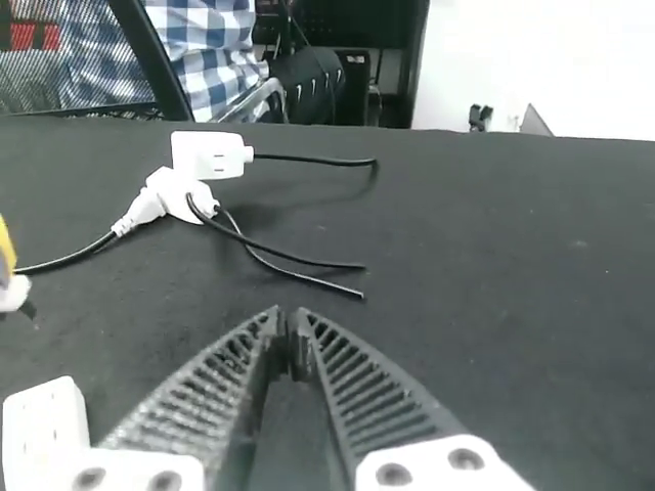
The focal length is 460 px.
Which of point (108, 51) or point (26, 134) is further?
point (108, 51)

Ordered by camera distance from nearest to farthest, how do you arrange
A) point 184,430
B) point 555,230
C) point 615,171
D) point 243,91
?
point 184,430 → point 555,230 → point 615,171 → point 243,91

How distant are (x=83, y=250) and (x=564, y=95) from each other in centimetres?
99.6

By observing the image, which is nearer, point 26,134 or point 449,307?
point 449,307

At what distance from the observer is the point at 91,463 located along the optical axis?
0.073 meters

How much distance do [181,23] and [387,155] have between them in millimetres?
398

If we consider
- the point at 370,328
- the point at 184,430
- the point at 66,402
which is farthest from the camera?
the point at 370,328

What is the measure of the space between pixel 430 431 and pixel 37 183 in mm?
377

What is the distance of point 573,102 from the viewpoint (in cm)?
95.6

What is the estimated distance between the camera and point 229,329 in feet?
0.840

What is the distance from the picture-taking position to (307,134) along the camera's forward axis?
409 mm

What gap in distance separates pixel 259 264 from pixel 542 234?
185 millimetres

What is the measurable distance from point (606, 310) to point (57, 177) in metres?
0.393

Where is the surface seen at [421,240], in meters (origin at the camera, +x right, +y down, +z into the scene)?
(0.065, 0.000, 0.304)

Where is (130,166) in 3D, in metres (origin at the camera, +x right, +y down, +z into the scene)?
(-0.155, -0.061, 0.379)

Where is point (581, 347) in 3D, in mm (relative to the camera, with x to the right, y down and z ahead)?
(135, 55, 242)

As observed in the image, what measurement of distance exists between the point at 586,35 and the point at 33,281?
1.023m

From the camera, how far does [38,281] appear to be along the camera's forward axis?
0.940 ft

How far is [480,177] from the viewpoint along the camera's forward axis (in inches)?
13.92

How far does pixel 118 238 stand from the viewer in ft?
1.030

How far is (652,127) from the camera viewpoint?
0.813 m

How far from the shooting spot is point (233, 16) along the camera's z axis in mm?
719
